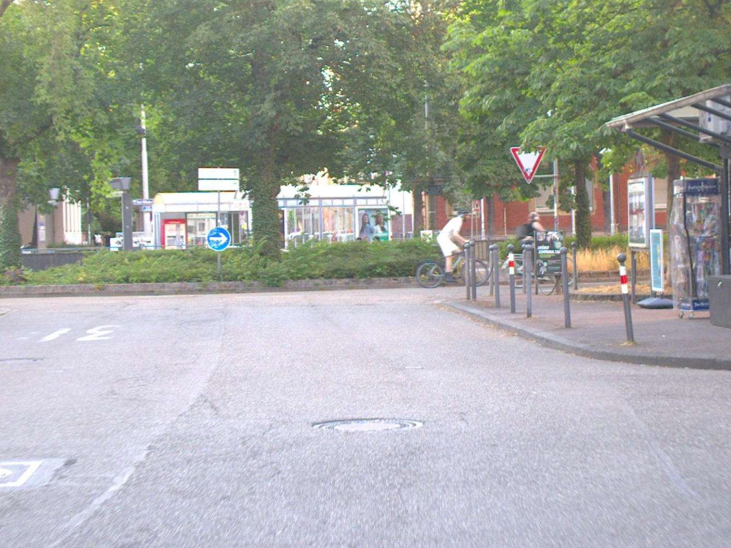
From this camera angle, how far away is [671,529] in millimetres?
9195

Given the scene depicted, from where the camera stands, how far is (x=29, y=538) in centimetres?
904

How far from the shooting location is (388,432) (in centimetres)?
1325

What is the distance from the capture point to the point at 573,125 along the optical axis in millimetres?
30462

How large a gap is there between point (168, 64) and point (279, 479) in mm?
44058

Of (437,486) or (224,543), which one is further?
(437,486)

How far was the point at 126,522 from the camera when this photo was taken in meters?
9.42

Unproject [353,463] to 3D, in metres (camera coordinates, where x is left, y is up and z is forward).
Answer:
(0.07, -1.14, 11.35)

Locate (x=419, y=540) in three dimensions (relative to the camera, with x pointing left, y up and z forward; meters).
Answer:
(-0.26, -1.26, 8.93)

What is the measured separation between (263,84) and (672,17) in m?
15.7

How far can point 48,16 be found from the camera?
44.9 m

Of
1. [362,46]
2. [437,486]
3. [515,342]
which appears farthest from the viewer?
[362,46]

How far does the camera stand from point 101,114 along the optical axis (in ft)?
149

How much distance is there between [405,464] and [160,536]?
2.61 m

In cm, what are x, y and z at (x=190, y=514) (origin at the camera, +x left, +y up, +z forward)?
(90, -123, 962)

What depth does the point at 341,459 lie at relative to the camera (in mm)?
11631

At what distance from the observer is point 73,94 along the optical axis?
148ft

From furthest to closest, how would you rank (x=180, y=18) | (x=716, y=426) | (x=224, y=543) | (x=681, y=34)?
(x=180, y=18) → (x=681, y=34) → (x=716, y=426) → (x=224, y=543)

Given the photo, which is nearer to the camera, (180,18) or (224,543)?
(224,543)

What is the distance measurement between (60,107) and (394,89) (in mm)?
9210

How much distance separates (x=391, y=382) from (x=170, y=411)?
3.08 meters

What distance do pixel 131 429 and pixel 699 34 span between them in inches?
826

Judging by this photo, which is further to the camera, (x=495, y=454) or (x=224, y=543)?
(x=495, y=454)
